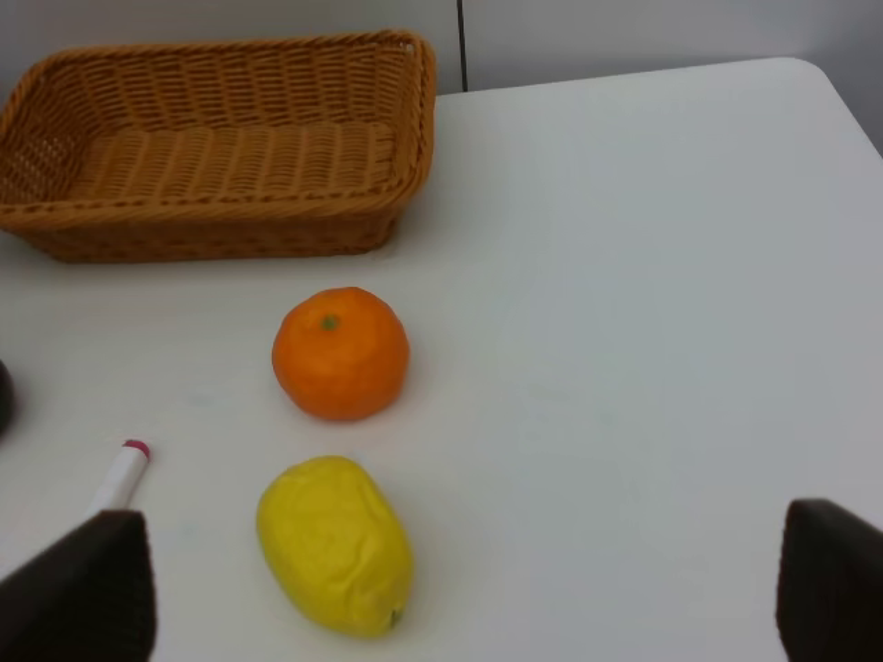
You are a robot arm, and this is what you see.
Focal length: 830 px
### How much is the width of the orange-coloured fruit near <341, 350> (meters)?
0.069 meters wide.

